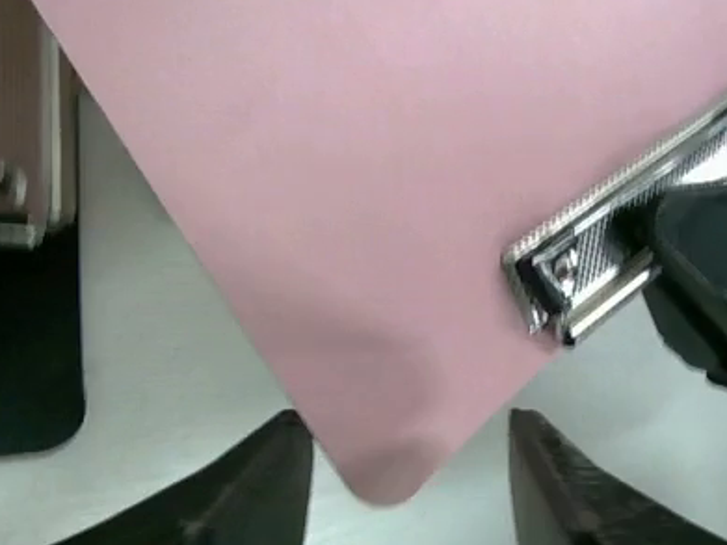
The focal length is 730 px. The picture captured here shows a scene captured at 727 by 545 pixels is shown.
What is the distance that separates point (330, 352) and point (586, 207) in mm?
69

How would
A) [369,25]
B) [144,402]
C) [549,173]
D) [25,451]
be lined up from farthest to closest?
1. [144,402]
2. [25,451]
3. [549,173]
4. [369,25]

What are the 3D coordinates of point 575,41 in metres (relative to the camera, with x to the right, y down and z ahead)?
(0.043, -0.047, 0.150)

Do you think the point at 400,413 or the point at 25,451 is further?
the point at 25,451

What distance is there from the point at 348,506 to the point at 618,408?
177 millimetres

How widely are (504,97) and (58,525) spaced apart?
0.172 metres

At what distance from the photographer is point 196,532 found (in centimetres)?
8.3

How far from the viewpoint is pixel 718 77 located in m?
0.178

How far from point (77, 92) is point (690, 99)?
0.163 metres

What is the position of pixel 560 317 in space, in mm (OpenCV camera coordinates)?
(43, 10, 155)

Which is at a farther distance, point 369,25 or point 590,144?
point 590,144

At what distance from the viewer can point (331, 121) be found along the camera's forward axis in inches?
4.86

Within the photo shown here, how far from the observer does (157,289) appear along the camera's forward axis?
0.228 m

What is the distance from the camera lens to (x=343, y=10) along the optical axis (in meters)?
0.122

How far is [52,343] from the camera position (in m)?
0.210

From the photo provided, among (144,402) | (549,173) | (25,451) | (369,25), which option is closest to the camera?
(369,25)

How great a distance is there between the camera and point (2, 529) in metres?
0.203

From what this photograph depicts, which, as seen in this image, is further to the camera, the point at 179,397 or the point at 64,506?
the point at 179,397

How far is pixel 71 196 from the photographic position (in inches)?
8.38

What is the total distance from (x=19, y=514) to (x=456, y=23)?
0.174 meters

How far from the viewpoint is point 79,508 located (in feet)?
0.705

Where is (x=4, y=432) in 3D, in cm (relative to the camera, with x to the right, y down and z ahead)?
(-9.6, 4.3, 20.2)
